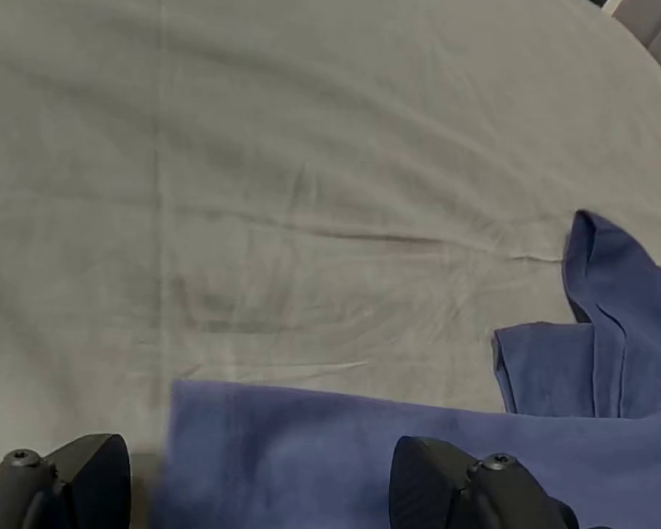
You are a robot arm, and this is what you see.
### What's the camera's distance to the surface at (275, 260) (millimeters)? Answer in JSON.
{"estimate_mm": 147}

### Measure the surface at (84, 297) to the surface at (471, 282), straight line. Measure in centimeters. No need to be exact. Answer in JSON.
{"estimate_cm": 15}

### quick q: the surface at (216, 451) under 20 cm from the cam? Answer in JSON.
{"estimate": true}

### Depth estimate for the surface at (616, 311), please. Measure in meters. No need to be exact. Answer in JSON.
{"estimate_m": 0.21}

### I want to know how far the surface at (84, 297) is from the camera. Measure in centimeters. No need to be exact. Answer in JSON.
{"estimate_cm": 11}

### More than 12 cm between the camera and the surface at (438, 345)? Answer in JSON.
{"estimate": true}

